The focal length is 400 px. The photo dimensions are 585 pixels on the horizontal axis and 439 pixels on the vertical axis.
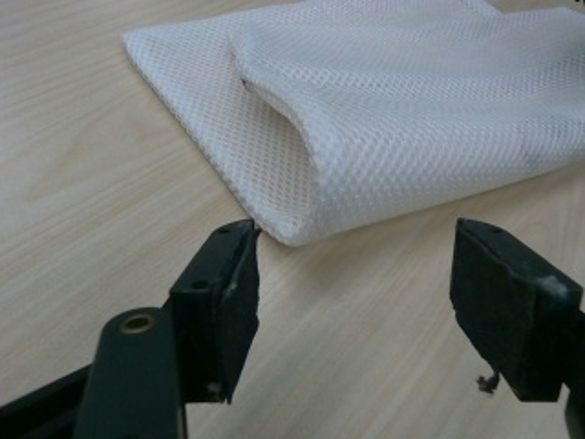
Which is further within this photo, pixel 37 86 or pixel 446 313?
pixel 37 86

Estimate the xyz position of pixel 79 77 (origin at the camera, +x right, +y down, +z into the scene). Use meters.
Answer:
(-0.117, -0.078, 0.228)

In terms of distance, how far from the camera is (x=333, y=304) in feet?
0.522

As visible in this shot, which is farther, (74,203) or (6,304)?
(74,203)

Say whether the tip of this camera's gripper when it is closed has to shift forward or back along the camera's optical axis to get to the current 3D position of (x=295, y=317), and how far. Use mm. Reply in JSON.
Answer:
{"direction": "forward", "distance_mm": 42}

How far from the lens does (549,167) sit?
198 millimetres

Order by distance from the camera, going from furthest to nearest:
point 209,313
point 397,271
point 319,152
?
point 397,271 > point 319,152 > point 209,313

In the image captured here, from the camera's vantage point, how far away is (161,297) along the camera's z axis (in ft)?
0.512

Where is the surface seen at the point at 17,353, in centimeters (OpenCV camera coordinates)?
(-9.2, 4.5, 14.0)

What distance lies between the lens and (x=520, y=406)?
140 mm

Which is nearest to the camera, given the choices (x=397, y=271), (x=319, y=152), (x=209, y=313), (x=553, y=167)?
(x=209, y=313)

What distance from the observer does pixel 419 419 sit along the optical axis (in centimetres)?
13.5

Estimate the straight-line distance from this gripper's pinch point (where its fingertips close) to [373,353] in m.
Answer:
0.058

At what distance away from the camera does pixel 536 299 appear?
6.5 centimetres

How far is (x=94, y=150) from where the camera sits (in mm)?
197

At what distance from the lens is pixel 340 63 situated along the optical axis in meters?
0.238

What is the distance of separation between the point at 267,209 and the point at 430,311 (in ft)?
0.273

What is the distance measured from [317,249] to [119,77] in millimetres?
154

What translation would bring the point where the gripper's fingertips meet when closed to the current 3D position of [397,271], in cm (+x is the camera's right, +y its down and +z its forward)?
(2.7, 1.5, 5.8)

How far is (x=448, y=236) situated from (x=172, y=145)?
143 millimetres

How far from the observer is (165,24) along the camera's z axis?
0.270 metres

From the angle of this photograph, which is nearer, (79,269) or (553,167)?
(79,269)

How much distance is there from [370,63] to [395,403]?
193 mm

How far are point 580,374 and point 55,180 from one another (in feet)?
0.659

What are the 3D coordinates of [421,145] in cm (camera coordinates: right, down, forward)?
(5.5, -3.1, 16.4)

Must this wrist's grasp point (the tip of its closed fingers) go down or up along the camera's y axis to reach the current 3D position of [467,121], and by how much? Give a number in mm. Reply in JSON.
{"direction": "up", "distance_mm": 54}
